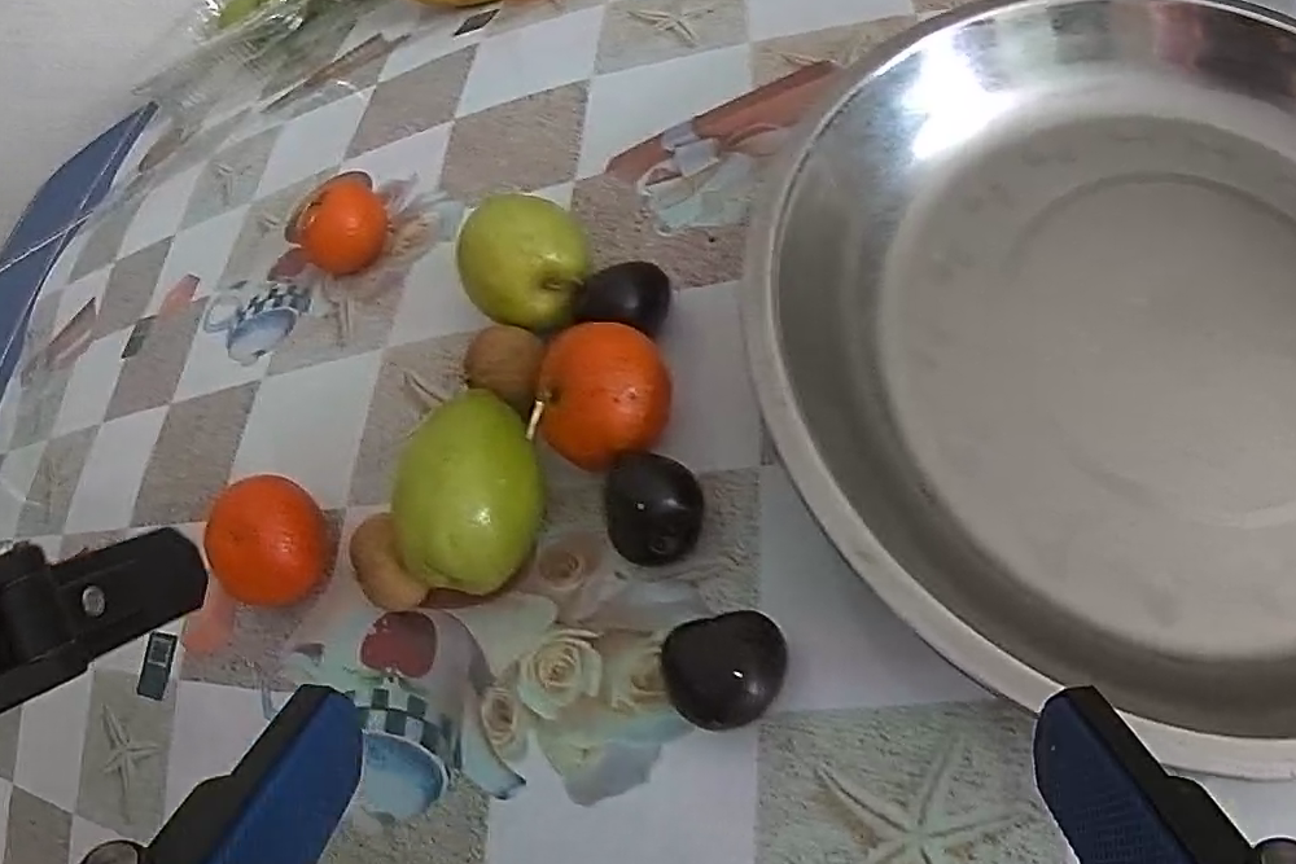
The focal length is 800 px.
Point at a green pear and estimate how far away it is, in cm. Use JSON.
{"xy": [471, 494], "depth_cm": 18.2}
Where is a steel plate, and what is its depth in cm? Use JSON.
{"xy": [1168, 365], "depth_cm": 17.5}
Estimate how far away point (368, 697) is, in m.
0.200
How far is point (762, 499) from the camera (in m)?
0.194
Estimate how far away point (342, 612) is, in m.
0.217
